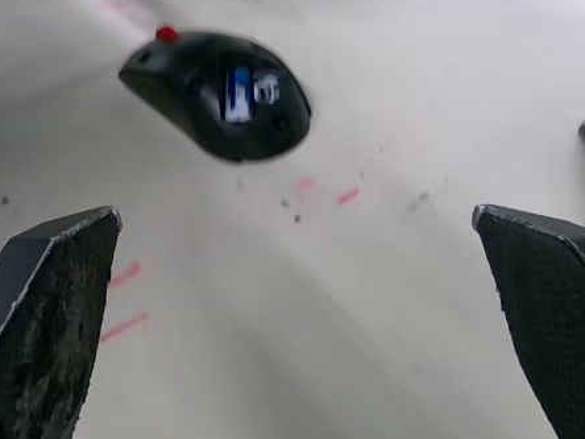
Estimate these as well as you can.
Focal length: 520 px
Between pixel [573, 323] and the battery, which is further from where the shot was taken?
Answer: The battery.
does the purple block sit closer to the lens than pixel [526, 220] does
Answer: I can't find the purple block in this picture.
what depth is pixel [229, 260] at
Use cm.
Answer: 19.9cm.
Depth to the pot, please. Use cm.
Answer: I can't tell, because I don't see any pot.
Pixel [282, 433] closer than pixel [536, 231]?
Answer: Nope.
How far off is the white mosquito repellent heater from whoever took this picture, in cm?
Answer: This photo doesn't show any white mosquito repellent heater.
